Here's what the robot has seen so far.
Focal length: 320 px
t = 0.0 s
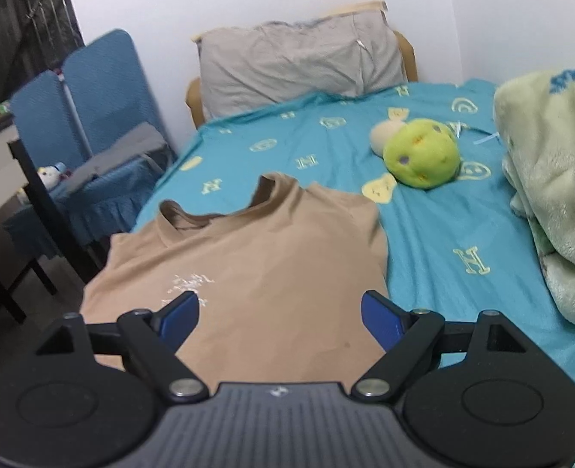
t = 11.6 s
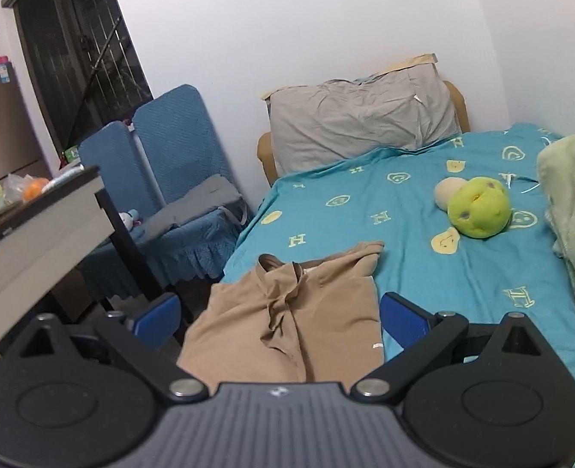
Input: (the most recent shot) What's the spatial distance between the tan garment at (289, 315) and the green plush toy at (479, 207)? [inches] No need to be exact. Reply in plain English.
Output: The real-world distance between the tan garment at (289, 315) and the green plush toy at (479, 207) is approximately 15 in.
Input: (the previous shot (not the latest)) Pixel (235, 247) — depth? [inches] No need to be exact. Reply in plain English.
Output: The depth of pixel (235, 247) is 16 in.
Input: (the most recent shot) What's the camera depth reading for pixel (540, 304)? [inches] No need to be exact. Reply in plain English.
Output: The distance from the camera to pixel (540, 304) is 13 in.
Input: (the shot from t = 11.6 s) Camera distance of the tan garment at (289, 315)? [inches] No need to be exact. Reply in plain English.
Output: From where the picture was taken, the tan garment at (289, 315) is about 18 in away.
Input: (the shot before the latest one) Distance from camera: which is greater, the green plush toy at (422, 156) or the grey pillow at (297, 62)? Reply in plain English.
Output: Between the grey pillow at (297, 62) and the green plush toy at (422, 156), the one that lies farther from the camera is the grey pillow.
